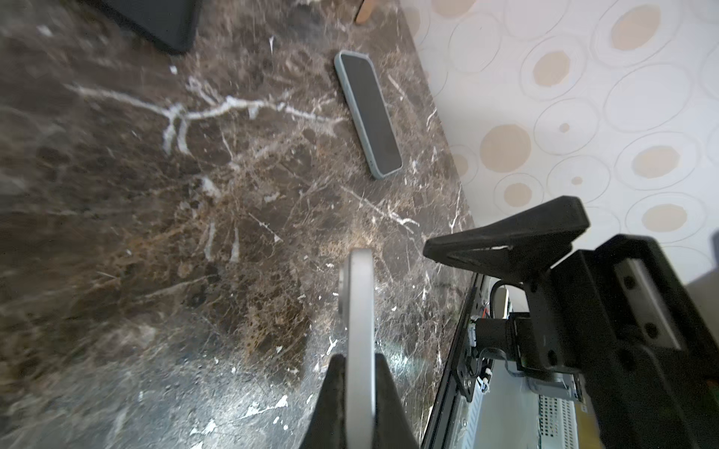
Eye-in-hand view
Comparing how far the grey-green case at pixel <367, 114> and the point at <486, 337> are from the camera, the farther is the point at <486, 337>.
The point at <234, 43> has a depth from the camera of two hundred seven millimetres.
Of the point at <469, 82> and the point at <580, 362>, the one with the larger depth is the point at <469, 82>.
